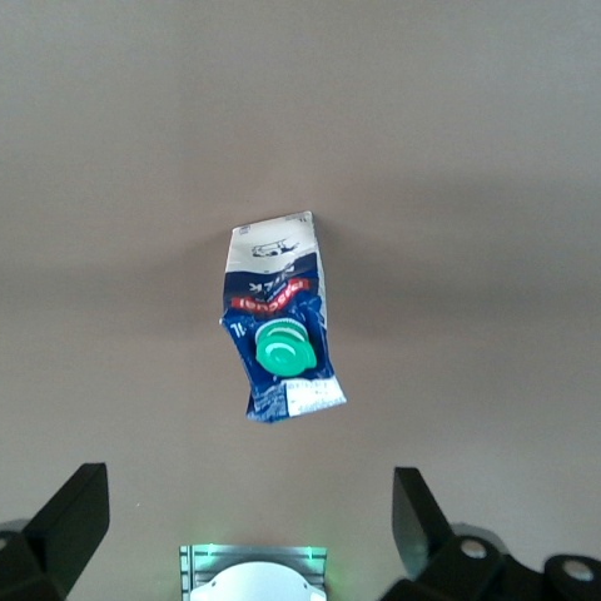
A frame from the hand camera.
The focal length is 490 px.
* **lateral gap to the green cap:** 11 millimeters to the right
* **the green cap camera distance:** 277 millimeters
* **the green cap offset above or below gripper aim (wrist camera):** 17 millimeters up
